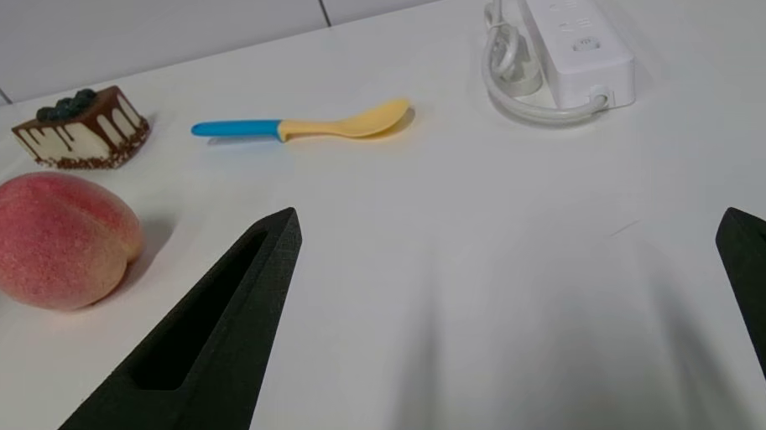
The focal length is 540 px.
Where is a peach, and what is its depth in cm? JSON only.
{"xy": [58, 231], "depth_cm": 27.2}
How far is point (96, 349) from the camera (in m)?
0.281
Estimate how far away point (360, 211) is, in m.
0.329
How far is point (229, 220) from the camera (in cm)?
34.5
